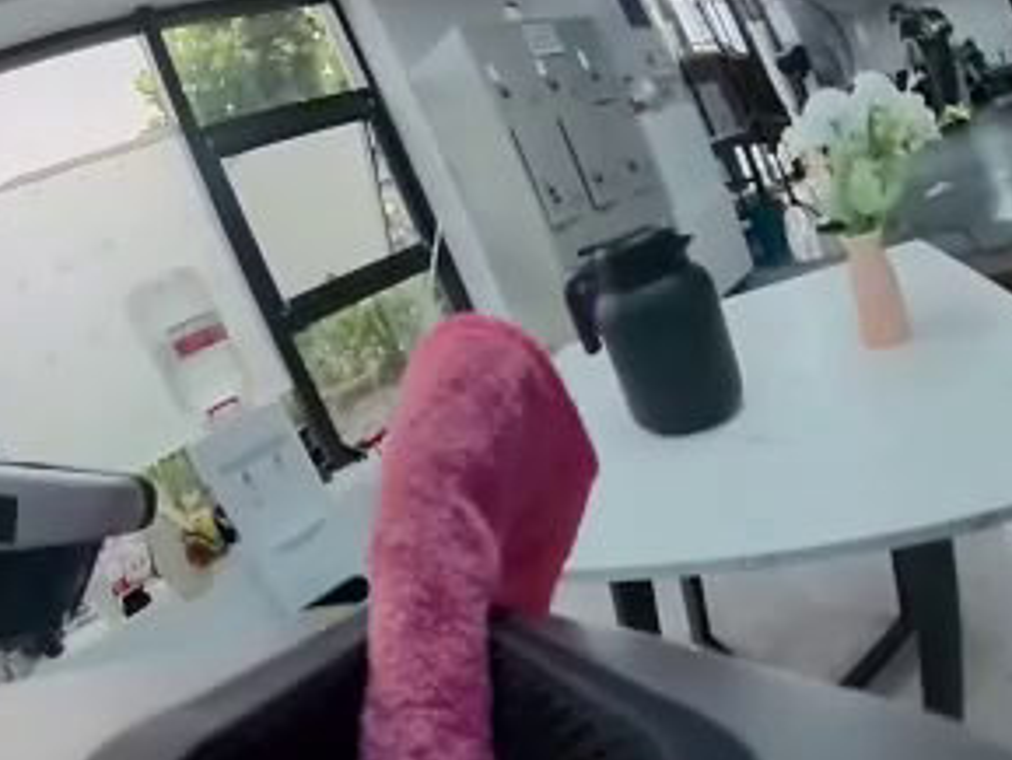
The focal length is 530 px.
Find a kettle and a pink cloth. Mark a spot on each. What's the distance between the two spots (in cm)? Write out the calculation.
Kettle: pixel (639, 302), depth ≈ 52.2 cm
Pink cloth: pixel (491, 460), depth ≈ 10.2 cm
Offset across the image ≈ 21.2 cm
Depth offset = 52.2 − 10.2 = 42.0 cm
Total distance = √(offset across the image² + depth offset²) = √(21.2² + 42.0²) = 47.0 cm
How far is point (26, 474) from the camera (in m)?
0.178
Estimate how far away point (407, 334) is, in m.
2.542
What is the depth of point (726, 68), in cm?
326.7
